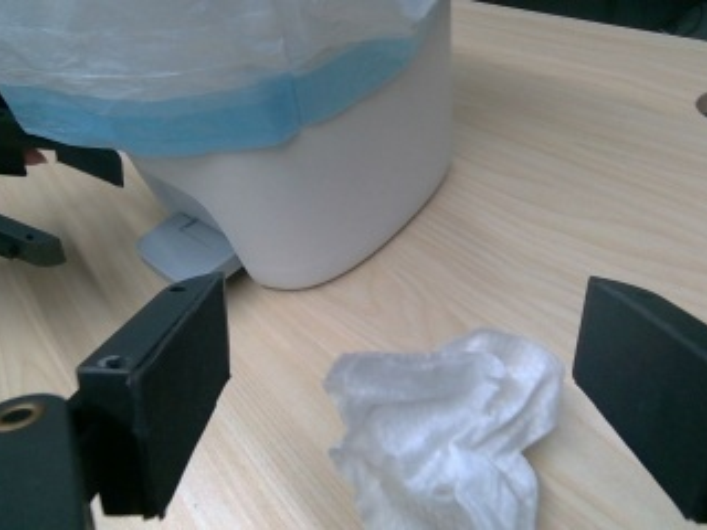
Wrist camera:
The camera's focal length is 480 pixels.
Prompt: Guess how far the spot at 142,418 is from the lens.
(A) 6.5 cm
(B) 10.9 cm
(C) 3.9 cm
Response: A

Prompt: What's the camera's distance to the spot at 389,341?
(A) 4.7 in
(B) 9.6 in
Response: B

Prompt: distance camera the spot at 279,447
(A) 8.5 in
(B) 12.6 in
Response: A

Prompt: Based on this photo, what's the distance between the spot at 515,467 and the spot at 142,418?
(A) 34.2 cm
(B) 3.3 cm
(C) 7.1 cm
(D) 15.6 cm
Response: D

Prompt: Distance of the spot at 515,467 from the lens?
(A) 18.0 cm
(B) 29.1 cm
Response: A

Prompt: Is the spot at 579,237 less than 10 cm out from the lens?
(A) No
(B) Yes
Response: A

